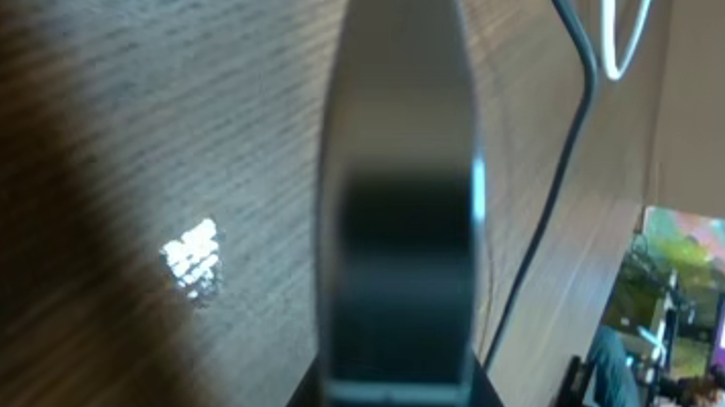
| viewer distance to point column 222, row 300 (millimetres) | 133 |
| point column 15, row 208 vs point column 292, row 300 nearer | point column 15, row 208 |
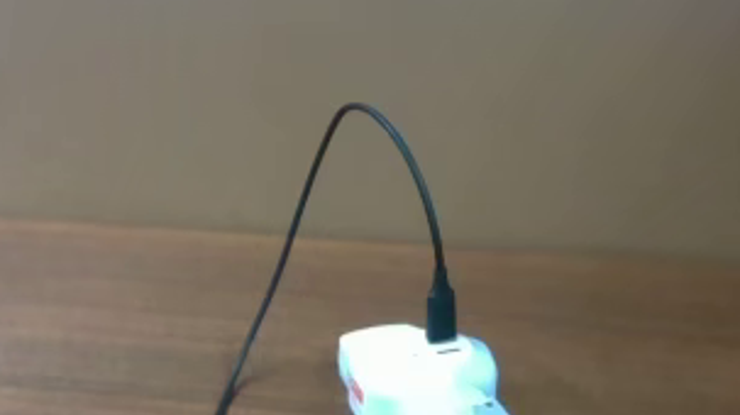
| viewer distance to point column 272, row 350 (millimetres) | 484 |
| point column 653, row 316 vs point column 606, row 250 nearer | point column 653, row 316 |
